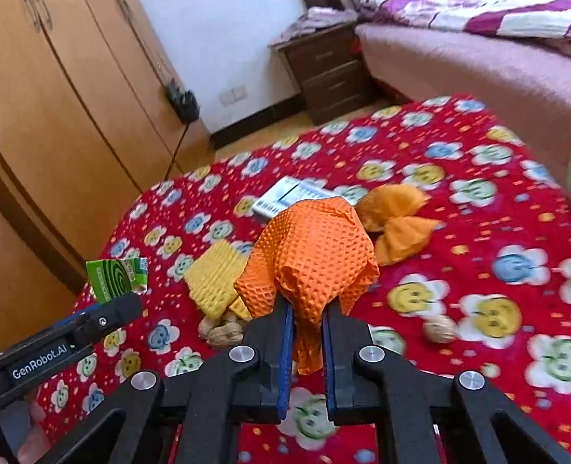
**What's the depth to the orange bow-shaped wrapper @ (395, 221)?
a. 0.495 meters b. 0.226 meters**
b. 0.226 meters

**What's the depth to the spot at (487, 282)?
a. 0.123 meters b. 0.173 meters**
b. 0.173 meters

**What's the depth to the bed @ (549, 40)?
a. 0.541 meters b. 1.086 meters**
a. 0.541 meters

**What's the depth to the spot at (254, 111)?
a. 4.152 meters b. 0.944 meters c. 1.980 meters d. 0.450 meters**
c. 1.980 meters

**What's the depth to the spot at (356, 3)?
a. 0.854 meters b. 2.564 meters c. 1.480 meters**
c. 1.480 meters

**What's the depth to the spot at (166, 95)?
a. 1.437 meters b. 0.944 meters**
a. 1.437 meters

